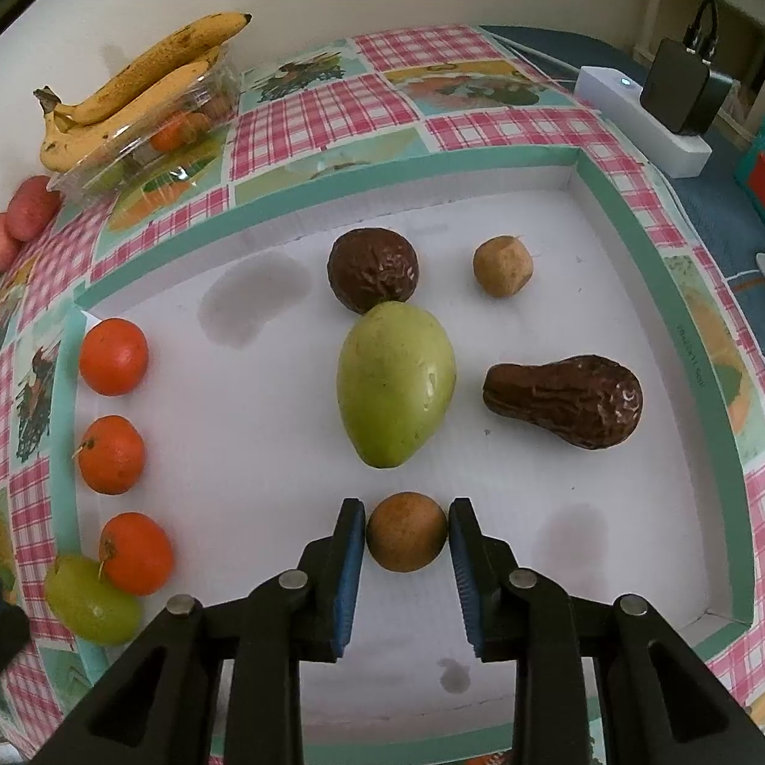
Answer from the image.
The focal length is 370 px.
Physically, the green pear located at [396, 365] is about 5.1 centimetres in length.
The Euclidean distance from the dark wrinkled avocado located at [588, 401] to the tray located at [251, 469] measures 12.5 centimetres.
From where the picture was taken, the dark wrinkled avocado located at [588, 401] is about 10.5 centimetres away.
